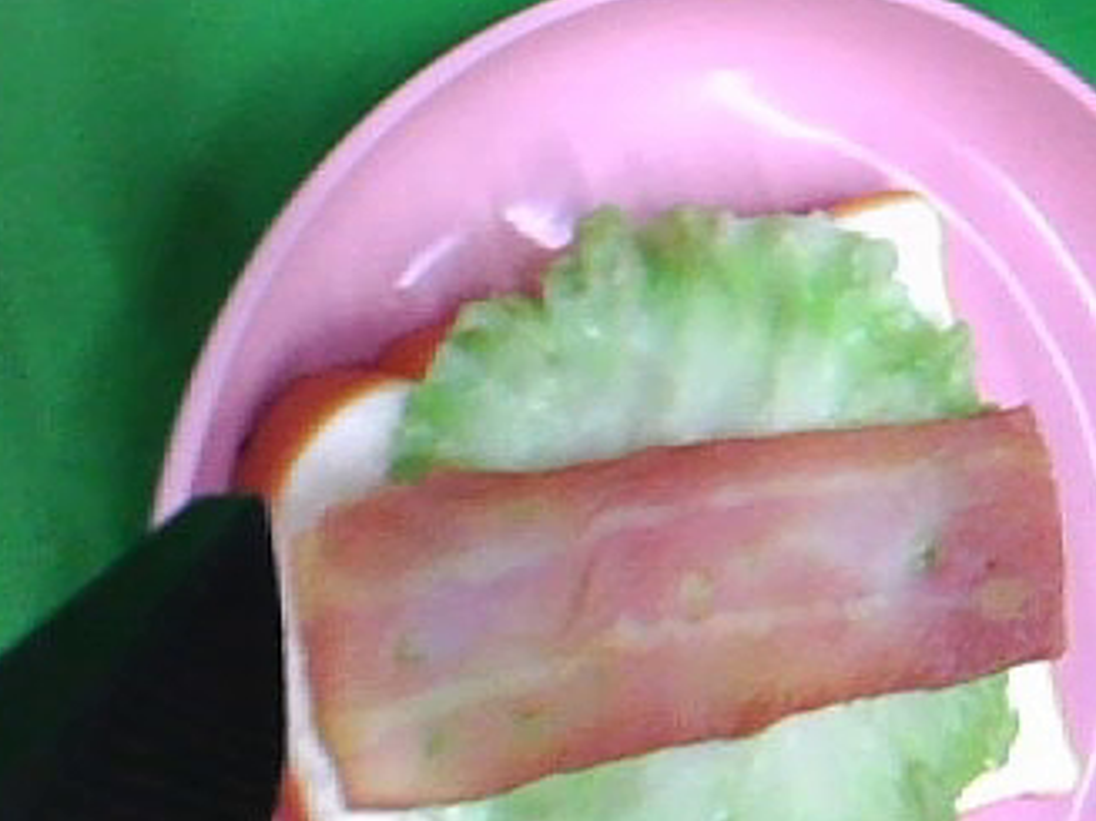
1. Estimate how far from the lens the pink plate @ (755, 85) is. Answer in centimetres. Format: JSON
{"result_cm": 29.0}
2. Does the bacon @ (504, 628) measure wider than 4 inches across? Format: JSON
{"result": false}
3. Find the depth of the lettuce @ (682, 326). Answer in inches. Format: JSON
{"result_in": 10.3}
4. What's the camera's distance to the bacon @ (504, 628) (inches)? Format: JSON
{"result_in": 9.2}
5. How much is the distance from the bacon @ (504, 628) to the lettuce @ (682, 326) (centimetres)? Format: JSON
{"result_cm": 5.4}
